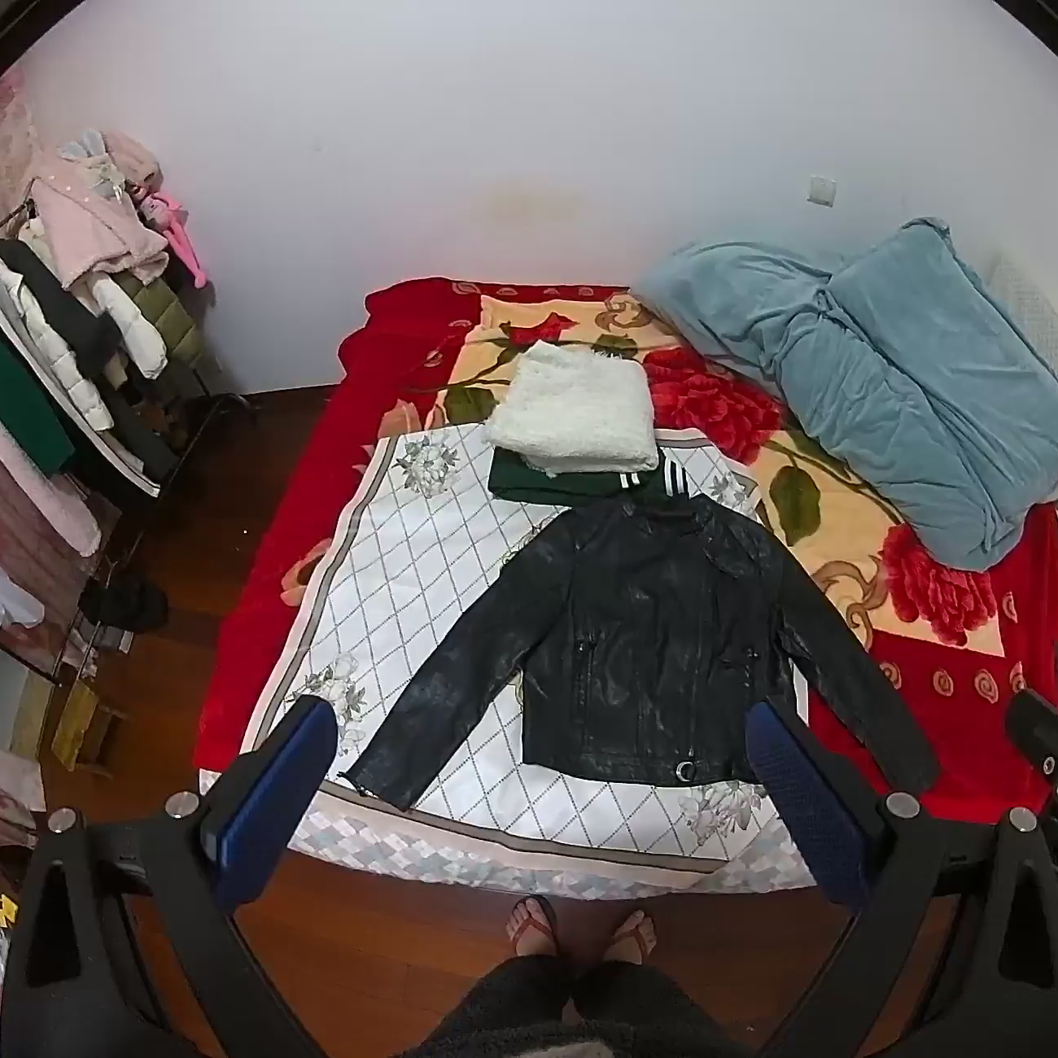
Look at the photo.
Estimate the real-world distance between the crumpled blue duvet seen at 909,382 and the folded white fluffy garment seen at 576,411. I need it in inches.
=> 31.4 inches
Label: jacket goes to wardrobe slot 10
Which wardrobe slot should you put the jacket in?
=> The jacket should go in wardrobe slot 10.
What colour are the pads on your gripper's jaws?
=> Dark blue
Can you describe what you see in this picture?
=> A black leather jacket is spread out on a bed near a stack of folded clothes, with a crumpled blue cover to the right and a rack of clothes to the left.
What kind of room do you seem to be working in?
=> It looks like a bedroom with a wooden floor.
